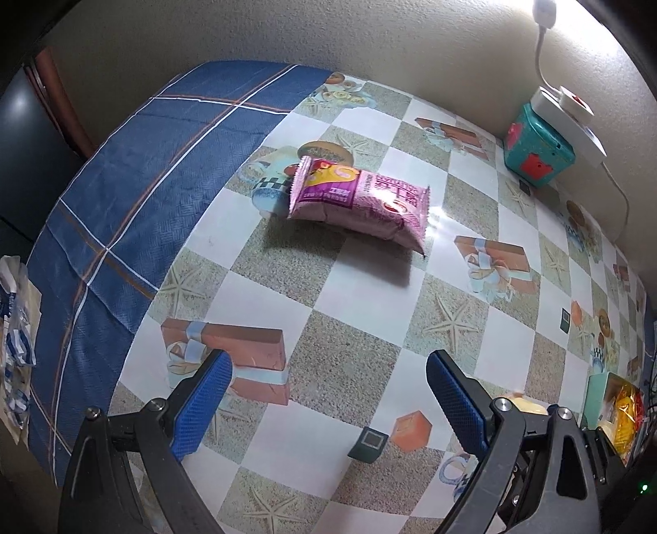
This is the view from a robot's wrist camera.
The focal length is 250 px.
Question: Is it the case that point x=398, y=460 is closer to the camera than point x=357, y=127?
Answer: yes

Question: Give me the range from the camera to point x=163, y=328. In cm, please.
Answer: 15.3

Question: Now find how far point x=357, y=127 is from point x=200, y=155. In cm, please.
Answer: 16.6

Question: Which is farther from the spot the photo was taken from, point x=297, y=81 or point x=200, y=155?
Answer: point x=297, y=81

Question: What depth does the camera see point x=449, y=462 at? In cm, please.
Answer: 13.5

Question: Camera-to-point x=243, y=201 range? In cm, please.
Answer: 19.0

Question: Between point x=398, y=460 and point x=449, y=462, how far is it? In cm, please.
Answer: 4.4

Question: Between point x=243, y=201 and point x=163, y=328, what's the distance? In cm, please.
Answer: 11.8

